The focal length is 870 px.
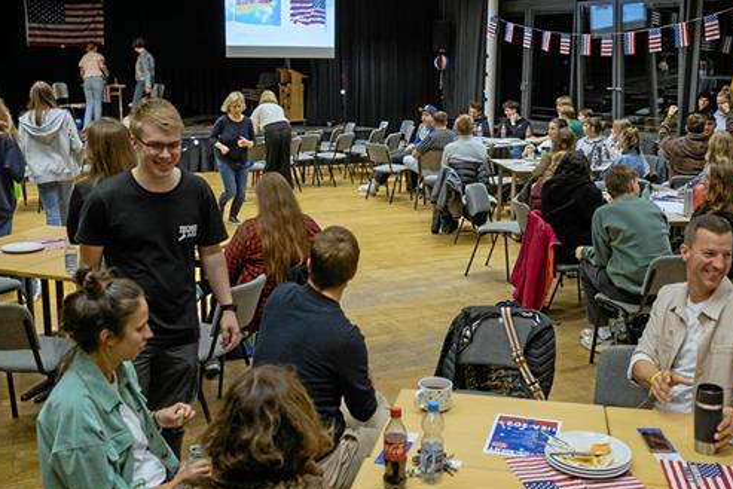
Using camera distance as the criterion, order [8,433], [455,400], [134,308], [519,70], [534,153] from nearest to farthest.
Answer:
[134,308], [455,400], [8,433], [534,153], [519,70]

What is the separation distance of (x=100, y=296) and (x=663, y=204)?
5209mm

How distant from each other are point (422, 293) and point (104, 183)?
4.03m

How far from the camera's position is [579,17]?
512 inches

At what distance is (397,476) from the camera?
90.4 inches

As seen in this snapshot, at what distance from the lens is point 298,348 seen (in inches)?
108

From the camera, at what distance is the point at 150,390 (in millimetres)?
3315

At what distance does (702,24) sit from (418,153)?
415cm

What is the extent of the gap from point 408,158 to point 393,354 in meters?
5.77

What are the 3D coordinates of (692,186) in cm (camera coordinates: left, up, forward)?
(-241, 43, 636)

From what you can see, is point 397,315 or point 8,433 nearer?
point 8,433

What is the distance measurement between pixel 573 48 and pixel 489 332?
10553 mm

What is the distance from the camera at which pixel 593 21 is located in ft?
42.2

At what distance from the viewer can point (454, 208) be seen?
8855 mm

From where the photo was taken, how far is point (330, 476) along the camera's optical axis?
8.88 feet

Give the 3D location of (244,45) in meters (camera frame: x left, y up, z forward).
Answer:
(2.00, 3.27, 14.46)

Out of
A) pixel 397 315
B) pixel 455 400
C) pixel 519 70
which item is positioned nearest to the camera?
pixel 455 400

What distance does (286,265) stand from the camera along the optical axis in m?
4.35

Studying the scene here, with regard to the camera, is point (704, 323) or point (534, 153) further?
point (534, 153)

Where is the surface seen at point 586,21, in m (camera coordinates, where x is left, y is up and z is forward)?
(-3.29, 3.33, 12.96)

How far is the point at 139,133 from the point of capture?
10.3ft

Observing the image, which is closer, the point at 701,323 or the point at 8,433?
the point at 701,323

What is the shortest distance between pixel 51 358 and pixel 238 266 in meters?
0.99
